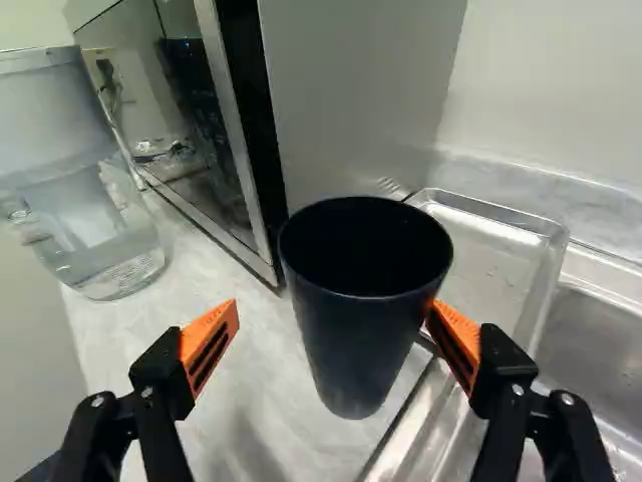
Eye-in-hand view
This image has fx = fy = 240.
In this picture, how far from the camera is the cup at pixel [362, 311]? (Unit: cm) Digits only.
9.6
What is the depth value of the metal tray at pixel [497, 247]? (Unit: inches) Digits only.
14.3
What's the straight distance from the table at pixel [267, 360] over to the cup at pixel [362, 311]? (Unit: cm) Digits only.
18.8
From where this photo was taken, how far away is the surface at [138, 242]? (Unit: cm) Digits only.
30.0
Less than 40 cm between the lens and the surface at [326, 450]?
yes
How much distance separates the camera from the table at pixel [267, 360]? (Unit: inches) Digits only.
9.6
